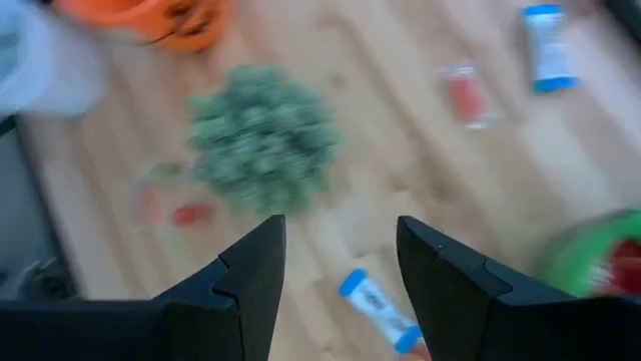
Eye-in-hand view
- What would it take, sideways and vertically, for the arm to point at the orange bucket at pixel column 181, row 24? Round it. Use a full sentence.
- The horizontal and vertical correction to target the orange bucket at pixel column 181, row 24 is 16 cm left and 9 cm up.
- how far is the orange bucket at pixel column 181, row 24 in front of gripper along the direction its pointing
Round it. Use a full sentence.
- The approach-axis offset between the TCP and the orange bucket at pixel column 181, row 24 is 30 cm.
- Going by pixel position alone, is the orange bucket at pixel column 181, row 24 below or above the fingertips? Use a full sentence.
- In the photo, the orange bucket at pixel column 181, row 24 is above the fingertips.
